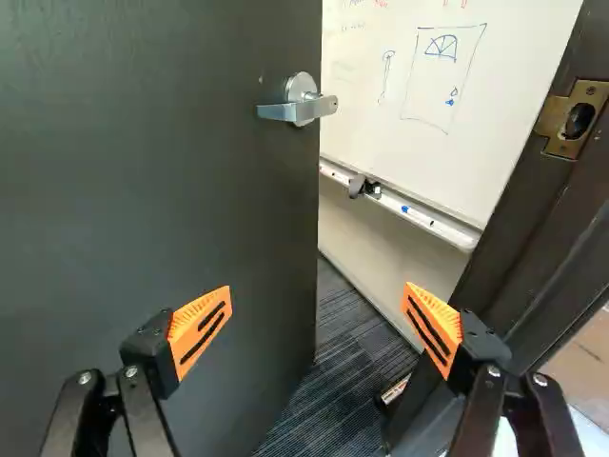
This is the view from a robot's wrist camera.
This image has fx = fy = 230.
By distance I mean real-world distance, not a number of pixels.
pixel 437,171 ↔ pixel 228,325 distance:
0.68 meters
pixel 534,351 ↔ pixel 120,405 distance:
0.44 meters
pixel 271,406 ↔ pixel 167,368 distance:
0.80 meters
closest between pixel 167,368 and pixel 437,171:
Pixel 167,368
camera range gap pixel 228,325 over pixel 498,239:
0.14 meters
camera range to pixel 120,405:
0.10 meters
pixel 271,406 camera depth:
0.74 meters
